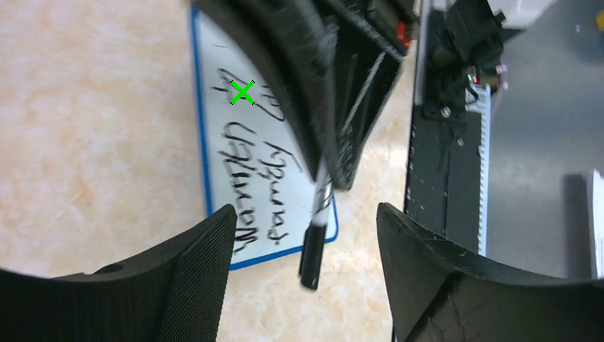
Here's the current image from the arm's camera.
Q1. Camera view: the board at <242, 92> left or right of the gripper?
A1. left

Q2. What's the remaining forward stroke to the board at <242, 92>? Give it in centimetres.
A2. 18.3

